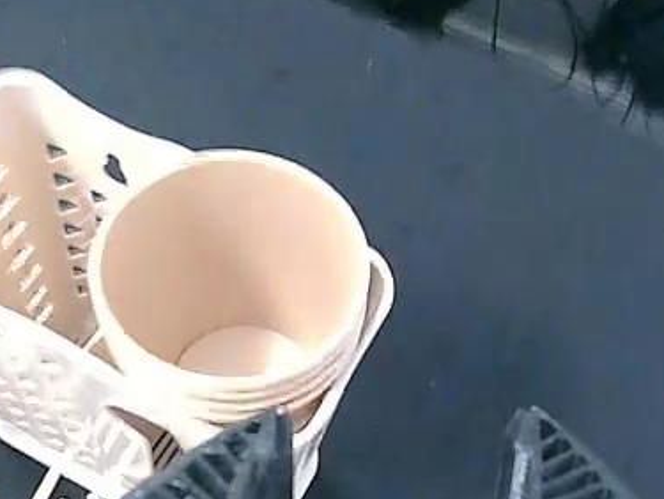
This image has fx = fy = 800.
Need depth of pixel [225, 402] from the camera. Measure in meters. 0.213
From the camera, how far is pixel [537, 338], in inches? 15.7
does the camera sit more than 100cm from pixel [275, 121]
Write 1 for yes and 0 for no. 0
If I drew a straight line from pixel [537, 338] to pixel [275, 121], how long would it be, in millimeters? 181
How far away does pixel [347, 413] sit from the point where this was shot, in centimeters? 37.6
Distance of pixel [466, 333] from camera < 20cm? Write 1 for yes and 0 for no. 0
